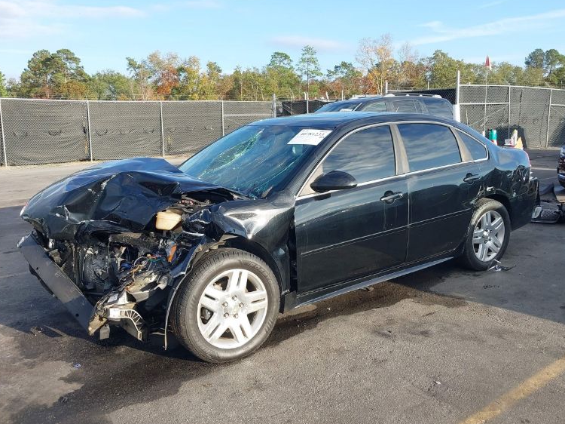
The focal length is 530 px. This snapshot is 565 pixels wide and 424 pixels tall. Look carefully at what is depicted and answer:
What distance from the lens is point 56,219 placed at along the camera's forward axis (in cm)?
394

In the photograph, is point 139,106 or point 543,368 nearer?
point 543,368

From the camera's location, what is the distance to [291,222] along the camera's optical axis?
3.87 metres

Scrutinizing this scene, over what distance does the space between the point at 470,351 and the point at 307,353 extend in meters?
1.15

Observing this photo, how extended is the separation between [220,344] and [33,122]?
16118mm

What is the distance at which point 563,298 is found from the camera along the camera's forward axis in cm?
477

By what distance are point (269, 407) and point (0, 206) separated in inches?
338

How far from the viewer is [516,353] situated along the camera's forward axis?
12.2ft

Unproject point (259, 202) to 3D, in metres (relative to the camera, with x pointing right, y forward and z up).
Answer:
(-0.17, 3.80, 0.07)

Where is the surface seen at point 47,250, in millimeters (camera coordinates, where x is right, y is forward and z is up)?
(-1877, 4176, -310)

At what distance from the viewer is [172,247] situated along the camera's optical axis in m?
3.66

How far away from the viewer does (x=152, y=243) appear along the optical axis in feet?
12.6

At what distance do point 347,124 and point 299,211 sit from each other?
99 centimetres

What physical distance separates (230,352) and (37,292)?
248 centimetres

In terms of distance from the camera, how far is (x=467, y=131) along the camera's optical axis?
534 cm

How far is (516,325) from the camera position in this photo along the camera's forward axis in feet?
13.8

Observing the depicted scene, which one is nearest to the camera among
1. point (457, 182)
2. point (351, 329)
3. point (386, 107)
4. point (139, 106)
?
point (351, 329)

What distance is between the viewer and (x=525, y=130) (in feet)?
68.1

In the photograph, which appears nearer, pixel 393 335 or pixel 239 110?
pixel 393 335

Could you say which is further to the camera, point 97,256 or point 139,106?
point 139,106

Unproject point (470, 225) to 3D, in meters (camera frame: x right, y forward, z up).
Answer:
(1.83, 5.17, -0.14)

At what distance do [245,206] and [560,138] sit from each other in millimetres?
22266

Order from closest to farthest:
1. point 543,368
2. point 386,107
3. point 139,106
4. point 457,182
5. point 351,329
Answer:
point 543,368, point 351,329, point 457,182, point 386,107, point 139,106
